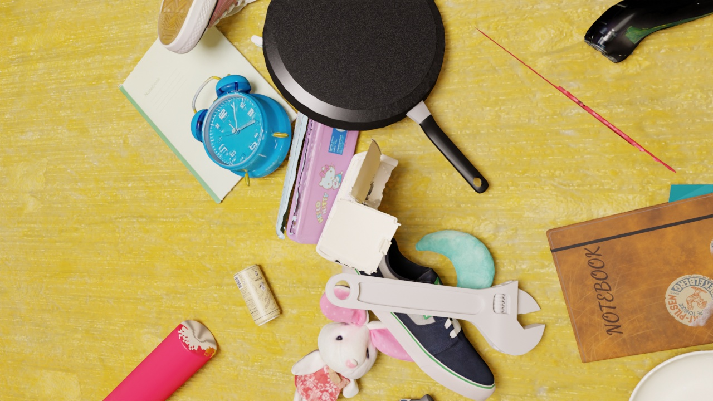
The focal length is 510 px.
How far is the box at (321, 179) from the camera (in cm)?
67.2
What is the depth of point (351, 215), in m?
0.548
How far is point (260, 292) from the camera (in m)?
0.702
